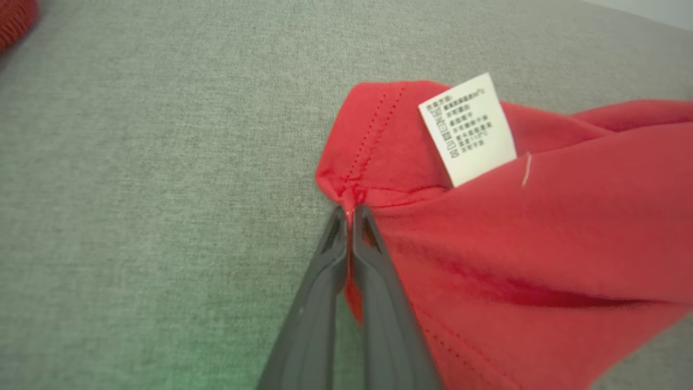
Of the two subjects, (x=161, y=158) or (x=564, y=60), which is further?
(x=564, y=60)

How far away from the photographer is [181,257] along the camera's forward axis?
0.304ft

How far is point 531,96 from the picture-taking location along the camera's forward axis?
0.15 metres

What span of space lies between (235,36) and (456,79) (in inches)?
4.76

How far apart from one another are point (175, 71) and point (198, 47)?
0.061ft

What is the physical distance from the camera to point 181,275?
91 mm

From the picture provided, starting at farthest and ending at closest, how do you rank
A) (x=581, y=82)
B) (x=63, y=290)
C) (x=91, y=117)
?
(x=581, y=82), (x=91, y=117), (x=63, y=290)

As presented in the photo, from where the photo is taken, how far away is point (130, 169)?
10.0 centimetres

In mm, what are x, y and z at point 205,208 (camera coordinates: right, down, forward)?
(-55, 1, 99)

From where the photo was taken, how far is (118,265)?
0.291ft

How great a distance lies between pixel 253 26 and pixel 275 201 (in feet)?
0.34

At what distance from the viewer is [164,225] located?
95 millimetres

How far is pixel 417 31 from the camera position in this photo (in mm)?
158

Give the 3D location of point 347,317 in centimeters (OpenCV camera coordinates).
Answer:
(0.0, 3.9, 9.2)

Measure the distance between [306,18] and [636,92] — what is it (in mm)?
235

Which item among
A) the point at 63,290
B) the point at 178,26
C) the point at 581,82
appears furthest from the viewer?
the point at 581,82

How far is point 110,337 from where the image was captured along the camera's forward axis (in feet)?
0.27

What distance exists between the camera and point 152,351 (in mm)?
83

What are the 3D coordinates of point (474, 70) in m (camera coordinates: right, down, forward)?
(0.073, -0.080, 0.150)

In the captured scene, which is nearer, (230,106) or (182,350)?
(182,350)

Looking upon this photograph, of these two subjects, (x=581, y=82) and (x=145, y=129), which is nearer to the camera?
(x=145, y=129)

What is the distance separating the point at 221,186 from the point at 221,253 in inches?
1.05

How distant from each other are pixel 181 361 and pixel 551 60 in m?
0.26
